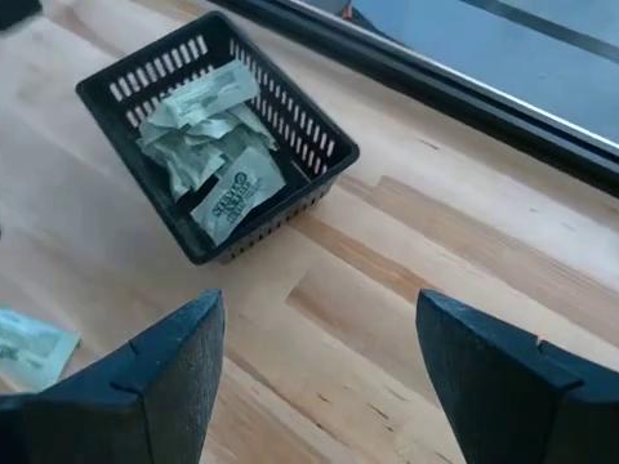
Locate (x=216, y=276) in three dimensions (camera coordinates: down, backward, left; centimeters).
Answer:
(2.8, -26.5, 6.0)

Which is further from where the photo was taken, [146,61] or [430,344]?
[146,61]

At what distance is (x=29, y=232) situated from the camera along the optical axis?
27.6 cm

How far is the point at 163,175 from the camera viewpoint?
288 millimetres

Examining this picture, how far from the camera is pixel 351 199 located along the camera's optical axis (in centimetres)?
28.8

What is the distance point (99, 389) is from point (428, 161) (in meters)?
0.278

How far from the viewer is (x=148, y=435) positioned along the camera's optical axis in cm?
6.1

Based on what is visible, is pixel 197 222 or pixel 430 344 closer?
pixel 430 344

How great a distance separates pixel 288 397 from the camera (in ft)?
0.774

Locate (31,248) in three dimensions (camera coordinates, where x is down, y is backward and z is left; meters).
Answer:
(0.011, -0.272, 0.188)

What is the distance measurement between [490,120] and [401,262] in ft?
0.408

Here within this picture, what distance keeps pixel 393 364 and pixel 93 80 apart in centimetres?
25.8

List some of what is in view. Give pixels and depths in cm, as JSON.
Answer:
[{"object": "small black slatted plastic basket", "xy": [218, 135], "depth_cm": 27.4}]

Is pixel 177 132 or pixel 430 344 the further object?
pixel 177 132

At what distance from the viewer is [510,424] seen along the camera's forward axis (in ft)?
0.234

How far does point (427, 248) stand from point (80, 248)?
0.751 feet

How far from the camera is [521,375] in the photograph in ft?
0.223

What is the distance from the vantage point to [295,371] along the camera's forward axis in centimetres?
24.2
